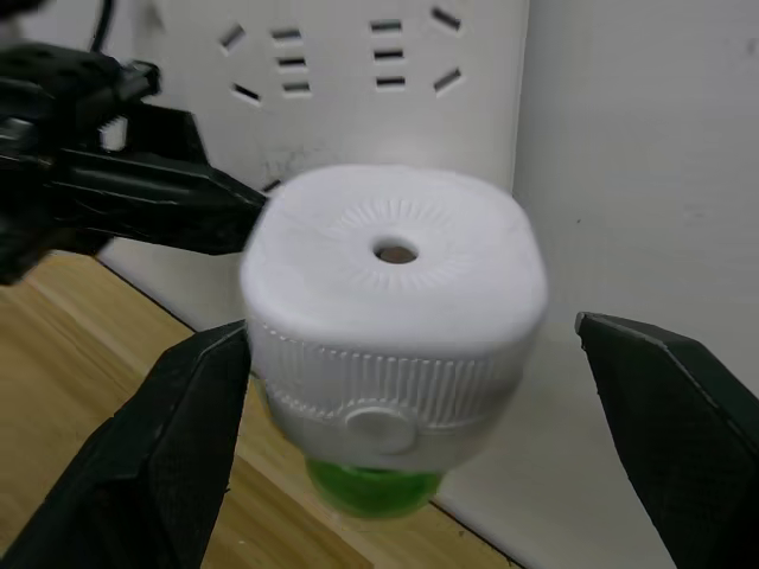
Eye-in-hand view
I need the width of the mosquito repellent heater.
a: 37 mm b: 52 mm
b
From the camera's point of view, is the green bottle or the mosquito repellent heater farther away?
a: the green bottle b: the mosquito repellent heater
a
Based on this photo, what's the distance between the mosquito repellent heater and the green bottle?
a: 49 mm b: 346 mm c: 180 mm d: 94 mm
a
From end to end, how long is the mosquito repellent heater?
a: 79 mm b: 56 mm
a
